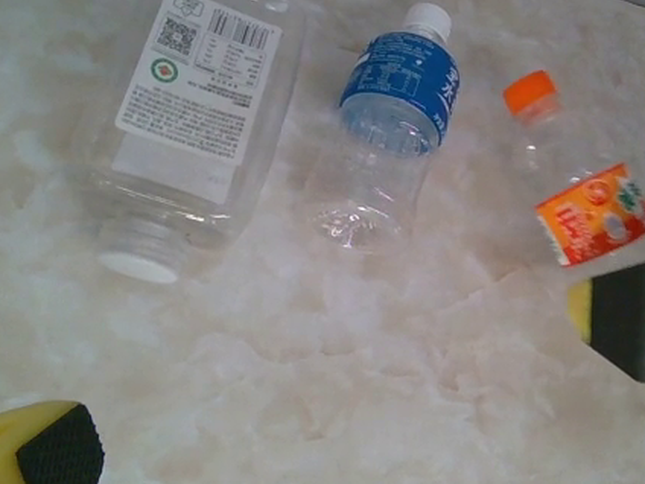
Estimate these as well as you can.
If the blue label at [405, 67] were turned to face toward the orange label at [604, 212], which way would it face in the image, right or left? right
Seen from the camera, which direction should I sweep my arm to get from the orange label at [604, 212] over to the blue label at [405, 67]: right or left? left
